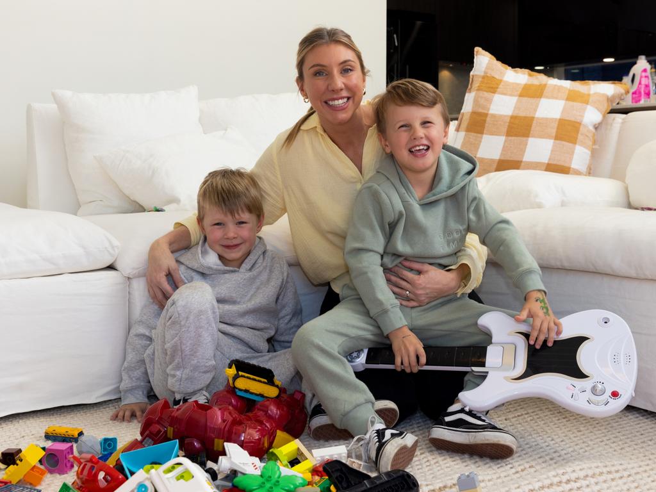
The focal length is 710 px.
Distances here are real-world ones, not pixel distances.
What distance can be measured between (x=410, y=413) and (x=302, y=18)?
6.68 feet

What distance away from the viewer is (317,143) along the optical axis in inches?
60.1

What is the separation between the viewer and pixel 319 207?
58.9 inches

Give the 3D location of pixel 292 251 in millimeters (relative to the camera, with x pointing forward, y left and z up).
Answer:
(1682, 84, -13)

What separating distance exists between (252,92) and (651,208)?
1.67m

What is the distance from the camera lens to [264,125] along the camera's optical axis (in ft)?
7.66

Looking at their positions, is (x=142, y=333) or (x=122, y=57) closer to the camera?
(x=142, y=333)

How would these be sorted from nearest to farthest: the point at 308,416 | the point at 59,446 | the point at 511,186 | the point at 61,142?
the point at 59,446, the point at 308,416, the point at 511,186, the point at 61,142

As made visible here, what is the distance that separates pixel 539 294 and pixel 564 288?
0.71 feet

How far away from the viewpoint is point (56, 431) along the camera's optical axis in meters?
1.26

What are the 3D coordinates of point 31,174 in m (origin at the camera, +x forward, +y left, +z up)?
(2.14, 0.89, 0.22)

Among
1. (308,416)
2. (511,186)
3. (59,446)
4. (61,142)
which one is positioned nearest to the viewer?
(59,446)

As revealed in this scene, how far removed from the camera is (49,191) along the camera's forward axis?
6.98 feet

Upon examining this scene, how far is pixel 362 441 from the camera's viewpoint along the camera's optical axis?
116cm

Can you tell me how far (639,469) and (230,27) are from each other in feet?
7.30

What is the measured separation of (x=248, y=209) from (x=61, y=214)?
0.41 m

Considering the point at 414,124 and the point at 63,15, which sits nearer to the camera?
the point at 414,124

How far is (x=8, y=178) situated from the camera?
2410mm

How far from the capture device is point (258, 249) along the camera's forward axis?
1.57 m

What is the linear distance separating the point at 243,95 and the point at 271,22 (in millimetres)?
410

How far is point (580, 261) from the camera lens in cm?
141

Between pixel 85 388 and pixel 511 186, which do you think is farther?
pixel 511 186

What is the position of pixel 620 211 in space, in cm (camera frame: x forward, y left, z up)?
(149, -61, 7)
